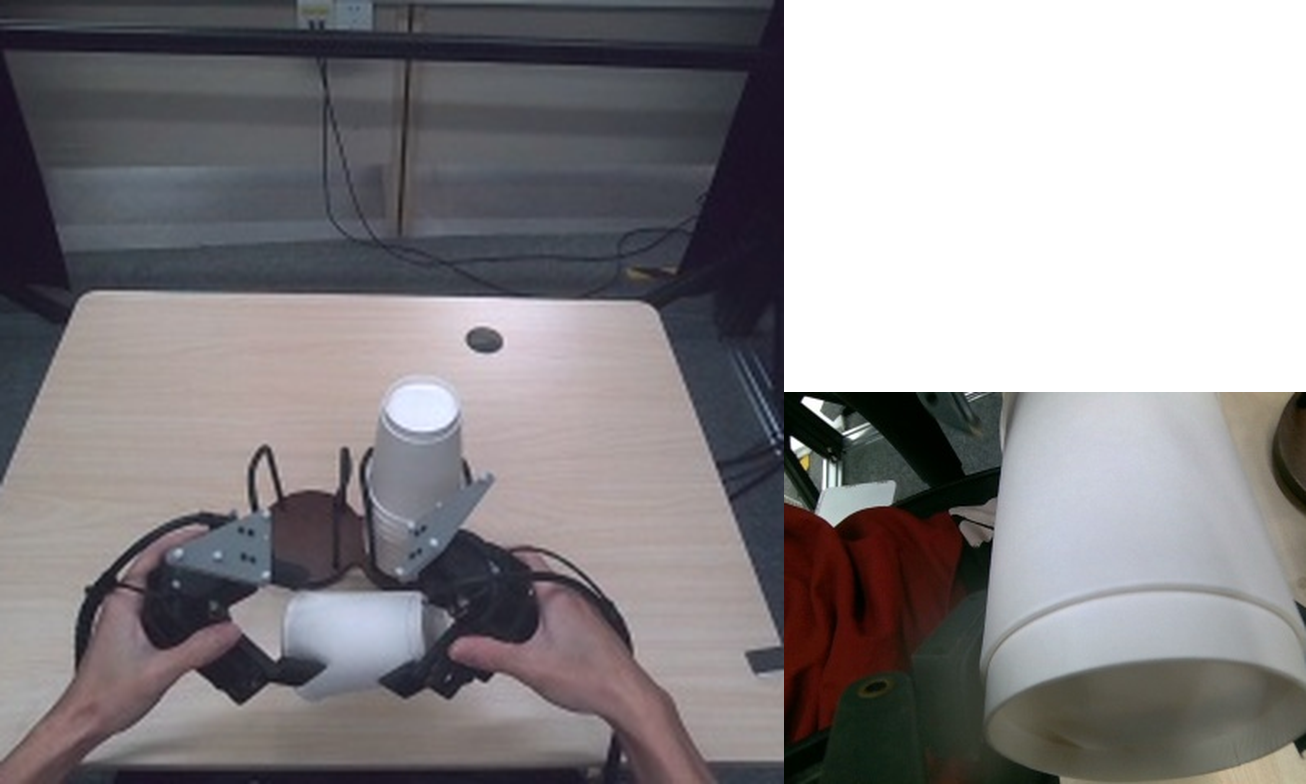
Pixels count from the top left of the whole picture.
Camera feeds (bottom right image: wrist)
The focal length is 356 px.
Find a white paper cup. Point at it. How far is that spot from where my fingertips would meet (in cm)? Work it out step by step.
Where the fingertips would meet: at (1119, 608), depth ≈ 11.2 cm
White paper cup: at (1138, 556), depth ≈ 5.6 cm
Ahead = object depth - fingertip depth = 5.6 - 11.2 = -5.6 cm
Right of the fingertips ≈ -0.1 cm
Down from the fingertips ≈ -1.1 cm
Straight-line distance = √(ahead² + right² + down²) = √((-5.6)² + (-0.1)² + (-1.1)²) = 5.7 cm
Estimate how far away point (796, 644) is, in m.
0.243
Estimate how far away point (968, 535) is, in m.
0.312
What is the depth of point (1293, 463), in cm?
19.7
